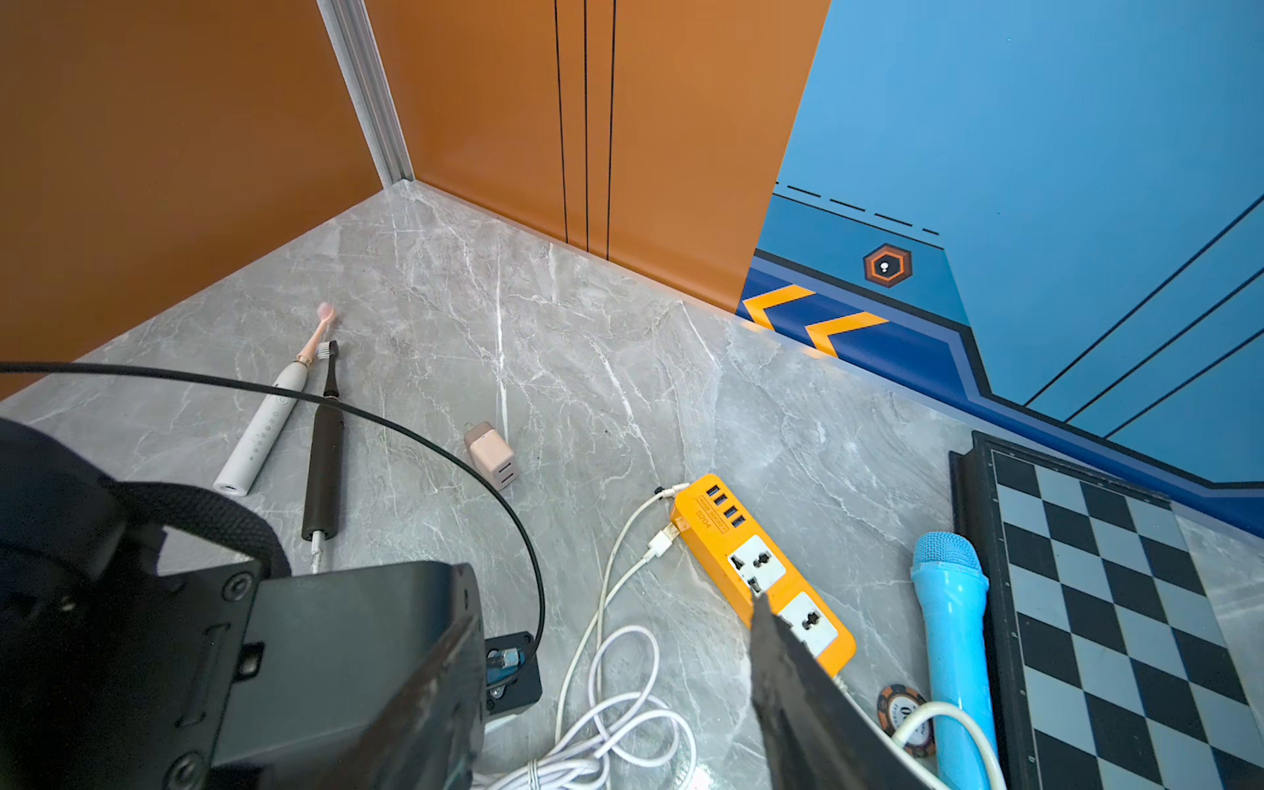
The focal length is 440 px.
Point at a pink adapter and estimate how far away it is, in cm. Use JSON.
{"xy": [490, 453], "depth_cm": 38.5}
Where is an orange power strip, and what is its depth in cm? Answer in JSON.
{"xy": [760, 575], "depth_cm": 34.4}
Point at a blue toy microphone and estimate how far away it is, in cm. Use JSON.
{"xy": [950, 617], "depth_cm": 32.7}
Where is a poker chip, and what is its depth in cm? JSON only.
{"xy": [896, 714], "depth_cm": 31.5}
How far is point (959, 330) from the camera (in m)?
0.466
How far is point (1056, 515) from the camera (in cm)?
37.8
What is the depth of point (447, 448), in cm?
43.2
